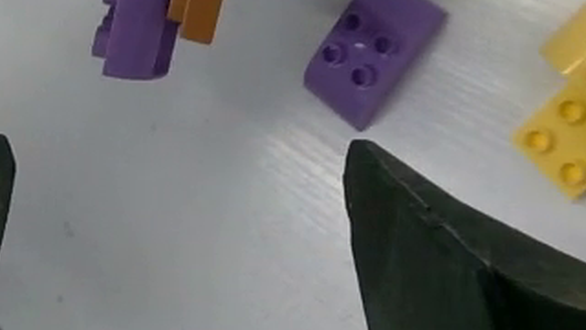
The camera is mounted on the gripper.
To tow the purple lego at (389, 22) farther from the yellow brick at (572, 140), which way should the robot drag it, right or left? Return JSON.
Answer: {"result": "left"}
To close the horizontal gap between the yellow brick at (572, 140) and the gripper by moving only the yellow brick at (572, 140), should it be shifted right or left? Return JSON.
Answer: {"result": "left"}
